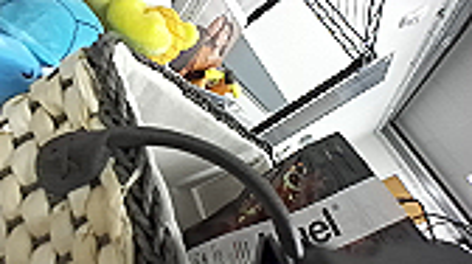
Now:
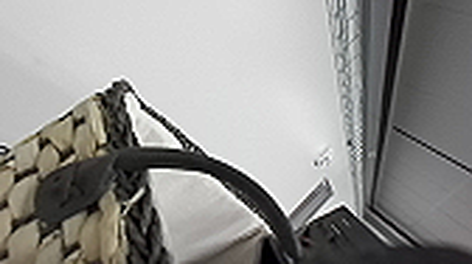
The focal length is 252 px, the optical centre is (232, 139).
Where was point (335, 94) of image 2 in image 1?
out of view
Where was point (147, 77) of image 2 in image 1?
out of view
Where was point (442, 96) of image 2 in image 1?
out of view
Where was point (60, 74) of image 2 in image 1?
out of view
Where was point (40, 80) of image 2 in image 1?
out of view
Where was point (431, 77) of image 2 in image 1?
out of view
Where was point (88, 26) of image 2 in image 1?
out of view
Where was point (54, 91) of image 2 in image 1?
out of view
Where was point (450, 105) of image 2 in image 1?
out of view
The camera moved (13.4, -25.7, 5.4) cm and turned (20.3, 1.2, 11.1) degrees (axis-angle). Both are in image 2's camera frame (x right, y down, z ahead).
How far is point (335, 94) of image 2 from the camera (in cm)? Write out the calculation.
Match in image 1: out of view, so can't triangulate
Estimated depth ≈ 107.7 cm
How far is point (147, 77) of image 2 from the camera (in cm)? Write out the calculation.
Match in image 1: out of view, so can't triangulate
Estimated depth ≈ 53.2 cm
